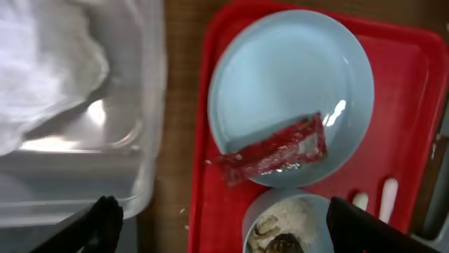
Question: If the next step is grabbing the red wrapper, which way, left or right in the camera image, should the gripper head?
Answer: right

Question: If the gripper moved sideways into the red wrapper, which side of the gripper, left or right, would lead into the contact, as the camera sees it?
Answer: right

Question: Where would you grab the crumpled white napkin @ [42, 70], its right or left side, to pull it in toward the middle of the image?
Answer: right

